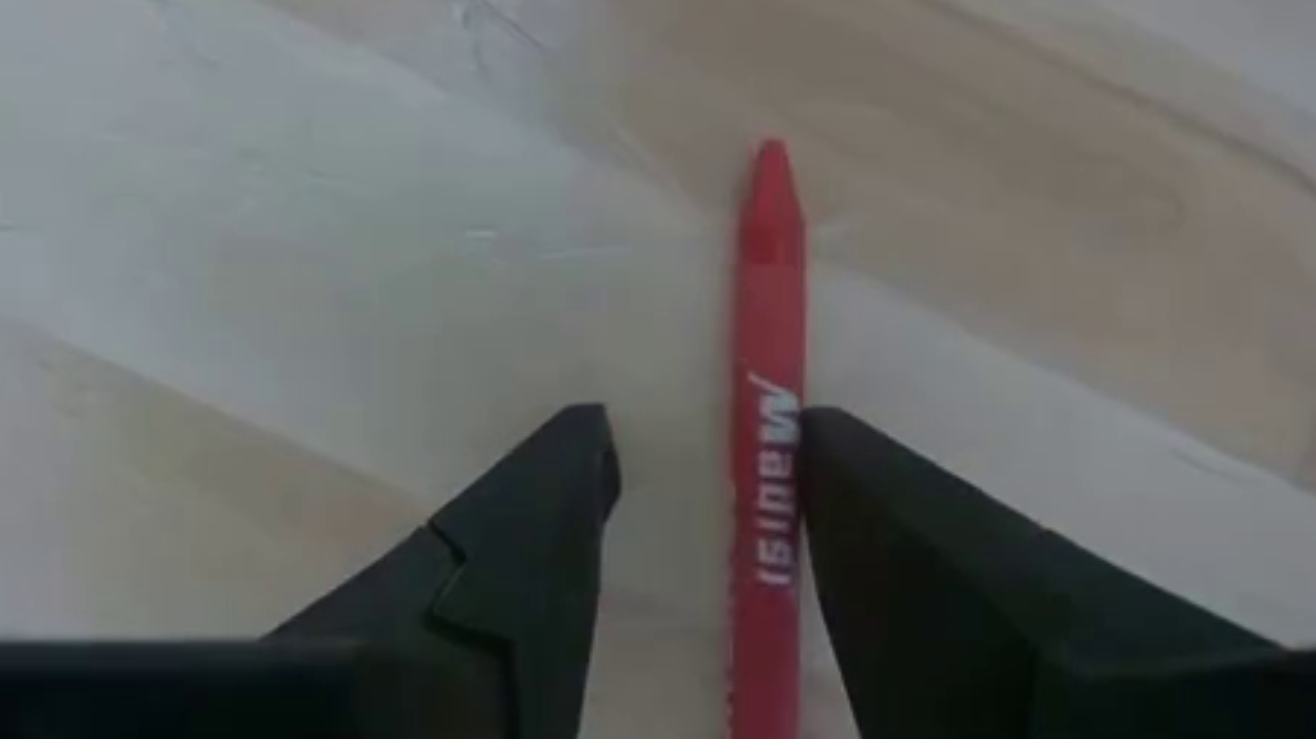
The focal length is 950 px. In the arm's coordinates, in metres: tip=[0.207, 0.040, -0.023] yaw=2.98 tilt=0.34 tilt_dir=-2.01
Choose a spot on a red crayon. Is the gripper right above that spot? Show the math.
Red crayon: pixel (760, 453)
Spot straight below the gripper: (701, 442)
Gap right in the image ≈ 0.006 m
Gap up in the image ≈ 0.000 m
Image right, in the arm's axes = (cos(yaw), sin(yaw)) = (cos(2.98), sin(2.98)) = (-0.987, 0.161)
Image up, in the arm's axes = (-sin(yaw), cos(yaw)) = (-0.161, -0.987)
Move = gap right * image right + gap up * image up = 0.006 * (-0.987, 0.161) + 0.000 * (-0.161, -0.987) = (-0.006, 0.001) m
New position = tip + move = (0.207, 0.040) + (-0.006, 0.001) = (0.201, 0.041) m
Distance to move = sqrt((-0.006)^2 + 0.001^2) = 0.006 m
Lined up (within 0.02 m)? 0.006 < 0.02, so yes
